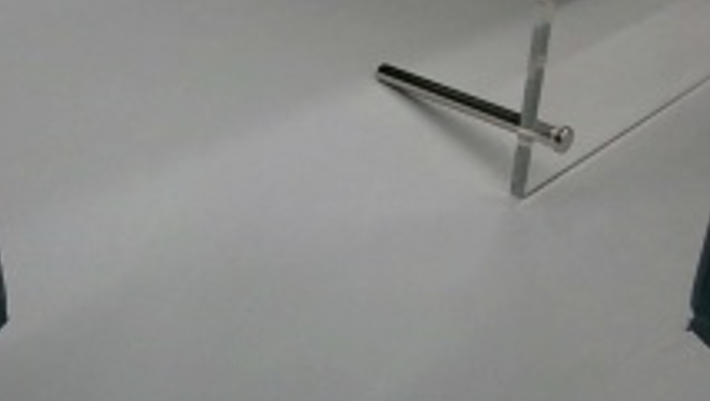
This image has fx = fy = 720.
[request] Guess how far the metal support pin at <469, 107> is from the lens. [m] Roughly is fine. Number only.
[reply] 0.23
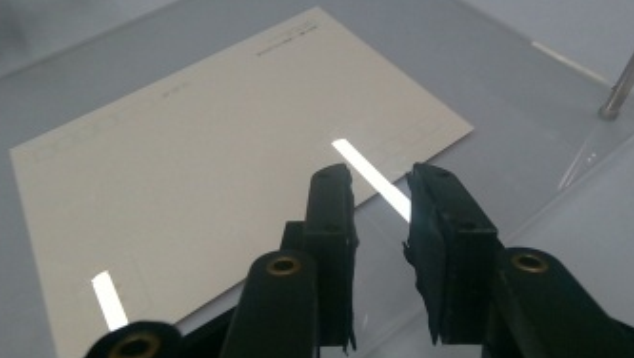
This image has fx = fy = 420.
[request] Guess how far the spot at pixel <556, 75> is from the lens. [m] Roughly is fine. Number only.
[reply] 0.20
